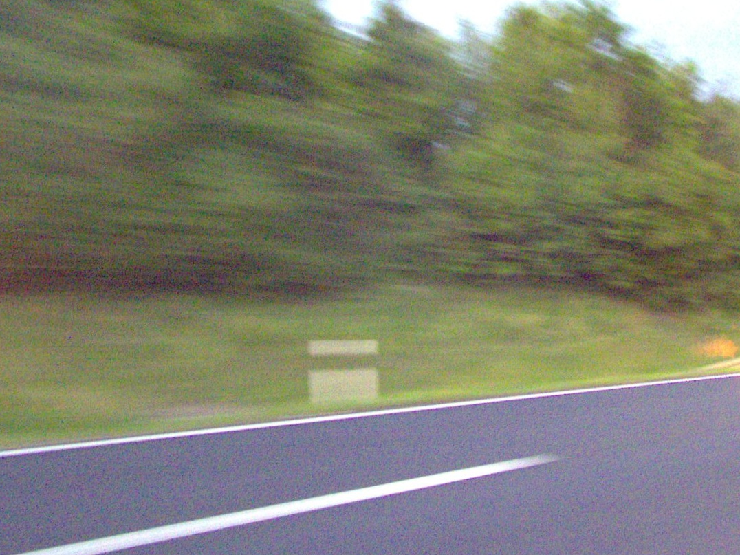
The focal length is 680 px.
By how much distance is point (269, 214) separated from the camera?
53.1 ft

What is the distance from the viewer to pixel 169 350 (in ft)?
43.2

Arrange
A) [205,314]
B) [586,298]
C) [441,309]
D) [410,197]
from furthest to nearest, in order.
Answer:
[586,298] > [410,197] > [441,309] > [205,314]

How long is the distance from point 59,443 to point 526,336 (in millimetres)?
13073

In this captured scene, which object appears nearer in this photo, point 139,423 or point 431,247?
point 139,423

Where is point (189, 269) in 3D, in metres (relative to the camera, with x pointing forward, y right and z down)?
(14.99, -3.80, -0.13)

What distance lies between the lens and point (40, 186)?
1325cm

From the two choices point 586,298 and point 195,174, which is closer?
point 195,174

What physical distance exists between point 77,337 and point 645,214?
61.0 ft

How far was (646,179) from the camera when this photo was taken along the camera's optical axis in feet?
75.5

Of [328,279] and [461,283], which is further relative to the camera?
[461,283]

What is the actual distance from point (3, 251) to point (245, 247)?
15.1ft

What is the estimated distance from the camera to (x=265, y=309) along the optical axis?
1556 cm

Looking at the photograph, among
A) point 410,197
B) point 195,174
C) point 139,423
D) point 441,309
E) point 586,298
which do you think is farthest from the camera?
point 586,298

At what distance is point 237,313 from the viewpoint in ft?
49.5

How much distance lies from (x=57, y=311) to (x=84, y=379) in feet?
6.80

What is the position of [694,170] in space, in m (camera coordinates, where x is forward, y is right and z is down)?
(24.24, 11.92, -3.78)

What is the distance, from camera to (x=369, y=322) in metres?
16.6

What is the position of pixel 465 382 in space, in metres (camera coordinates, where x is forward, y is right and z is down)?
(14.66, 2.10, 2.19)

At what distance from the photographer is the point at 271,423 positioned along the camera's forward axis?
9.09 meters

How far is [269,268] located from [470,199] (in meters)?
7.15

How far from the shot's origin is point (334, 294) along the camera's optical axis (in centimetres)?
1744

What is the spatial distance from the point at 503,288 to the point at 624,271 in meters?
5.07
